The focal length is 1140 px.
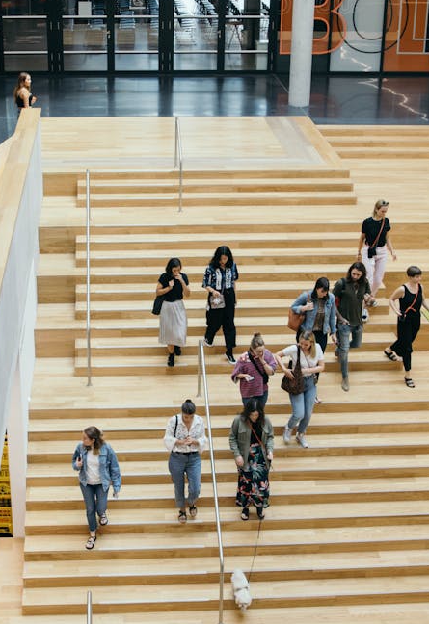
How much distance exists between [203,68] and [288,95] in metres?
2.67

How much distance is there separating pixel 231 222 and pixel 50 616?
580 cm

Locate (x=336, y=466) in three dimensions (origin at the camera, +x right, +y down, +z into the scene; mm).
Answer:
(1195, 1510, 11067)

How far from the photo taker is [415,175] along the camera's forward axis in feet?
53.8

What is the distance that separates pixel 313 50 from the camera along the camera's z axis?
71.3 ft

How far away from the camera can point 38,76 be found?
70.7 feet

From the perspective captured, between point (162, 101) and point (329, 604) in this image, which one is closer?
point (329, 604)

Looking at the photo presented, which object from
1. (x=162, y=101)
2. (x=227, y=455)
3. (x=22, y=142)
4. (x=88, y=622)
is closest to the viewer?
(x=88, y=622)

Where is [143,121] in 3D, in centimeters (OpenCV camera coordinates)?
(-112, -298, 1788)

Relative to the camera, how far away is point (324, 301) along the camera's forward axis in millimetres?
10843

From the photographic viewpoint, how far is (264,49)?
71.4 ft

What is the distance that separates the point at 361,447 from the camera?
11.2 m

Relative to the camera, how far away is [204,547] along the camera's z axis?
33.8ft

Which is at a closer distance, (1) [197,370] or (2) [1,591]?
(2) [1,591]

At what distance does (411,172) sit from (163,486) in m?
7.54

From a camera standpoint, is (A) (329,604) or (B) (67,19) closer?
(A) (329,604)

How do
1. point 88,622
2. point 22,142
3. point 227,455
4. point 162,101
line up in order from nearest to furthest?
point 88,622 < point 227,455 < point 22,142 < point 162,101

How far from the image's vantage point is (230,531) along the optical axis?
34.3ft

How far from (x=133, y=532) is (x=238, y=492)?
41.0 inches

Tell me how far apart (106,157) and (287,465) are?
247 inches

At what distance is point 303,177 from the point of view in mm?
15128

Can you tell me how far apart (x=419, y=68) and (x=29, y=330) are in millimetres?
12749

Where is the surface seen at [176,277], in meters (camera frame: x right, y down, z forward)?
(-0.37, -0.34, 11.17)
